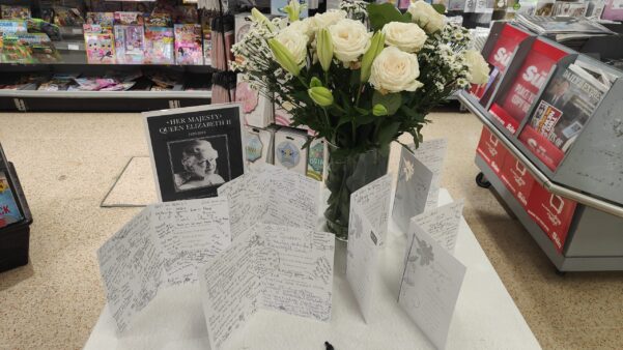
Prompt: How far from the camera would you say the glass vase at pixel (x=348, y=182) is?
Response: 1.309 meters.

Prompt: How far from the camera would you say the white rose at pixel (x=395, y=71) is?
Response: 1.069 meters.

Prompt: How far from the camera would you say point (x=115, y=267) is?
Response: 1.112 meters.

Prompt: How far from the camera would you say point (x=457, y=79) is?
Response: 1.194 meters.

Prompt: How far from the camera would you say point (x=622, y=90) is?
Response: 1.631 meters.

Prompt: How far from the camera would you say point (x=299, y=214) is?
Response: 1.338 meters.

